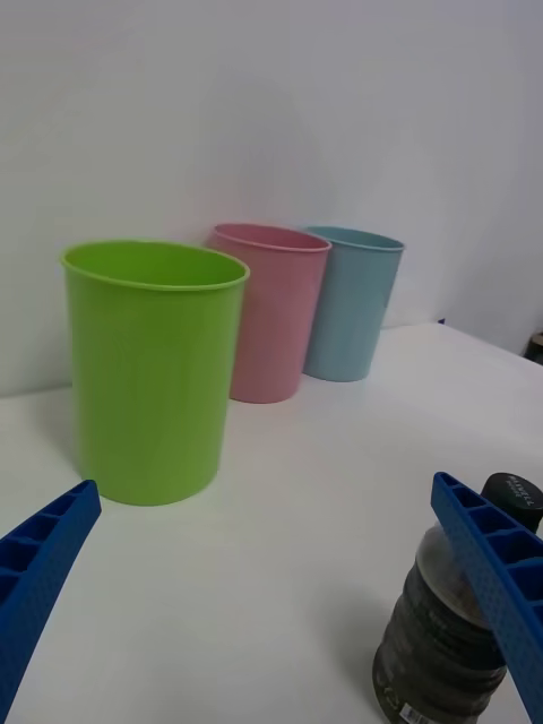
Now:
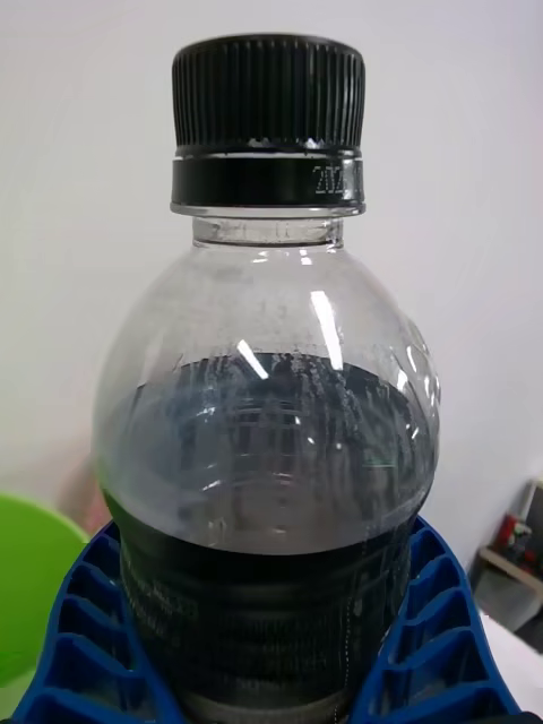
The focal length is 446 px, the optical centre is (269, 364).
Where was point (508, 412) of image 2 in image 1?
out of view
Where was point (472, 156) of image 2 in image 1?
out of view
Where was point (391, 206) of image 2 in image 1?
out of view
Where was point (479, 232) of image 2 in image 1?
out of view
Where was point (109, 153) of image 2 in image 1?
out of view
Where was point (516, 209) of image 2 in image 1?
out of view
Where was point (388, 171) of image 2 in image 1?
out of view
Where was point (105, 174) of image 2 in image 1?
out of view
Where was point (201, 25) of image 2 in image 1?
out of view
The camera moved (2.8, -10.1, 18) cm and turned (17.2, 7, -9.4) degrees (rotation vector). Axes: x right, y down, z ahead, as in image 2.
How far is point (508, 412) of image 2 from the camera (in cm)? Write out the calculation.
Same point in image 1: out of view, so can't triangulate
Estimated depth ≈ 113.4 cm
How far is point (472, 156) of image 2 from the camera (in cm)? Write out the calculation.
Same point in image 1: out of view, so can't triangulate
Estimated depth ≈ 66.6 cm
